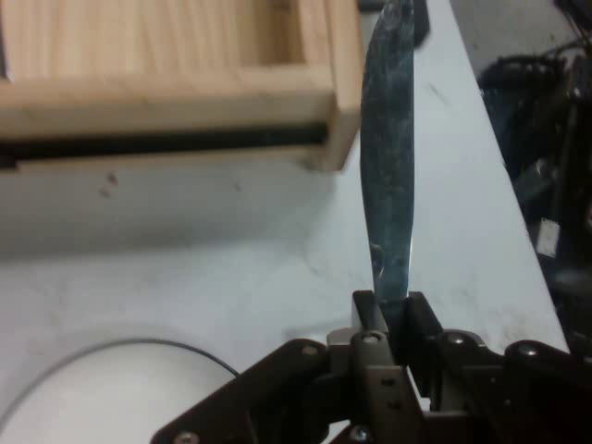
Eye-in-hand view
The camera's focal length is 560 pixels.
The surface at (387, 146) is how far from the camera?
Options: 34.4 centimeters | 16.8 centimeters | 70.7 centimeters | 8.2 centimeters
16.8 centimeters
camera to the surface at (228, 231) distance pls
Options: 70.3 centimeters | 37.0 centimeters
37.0 centimeters
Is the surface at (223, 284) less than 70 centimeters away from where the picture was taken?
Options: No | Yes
Yes
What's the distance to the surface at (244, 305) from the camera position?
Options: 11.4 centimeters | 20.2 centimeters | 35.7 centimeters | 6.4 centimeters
35.7 centimeters
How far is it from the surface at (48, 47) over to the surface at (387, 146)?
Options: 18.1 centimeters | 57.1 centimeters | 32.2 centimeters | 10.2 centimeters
32.2 centimeters
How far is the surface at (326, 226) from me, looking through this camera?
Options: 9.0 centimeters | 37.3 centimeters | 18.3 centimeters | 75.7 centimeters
37.3 centimeters
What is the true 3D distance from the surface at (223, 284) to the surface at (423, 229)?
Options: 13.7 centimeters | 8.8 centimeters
13.7 centimeters
